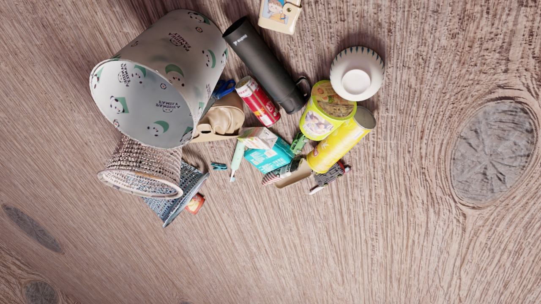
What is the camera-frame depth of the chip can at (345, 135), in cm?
98.3
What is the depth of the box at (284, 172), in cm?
114.0
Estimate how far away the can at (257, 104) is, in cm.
97.7
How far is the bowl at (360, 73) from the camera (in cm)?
82.2
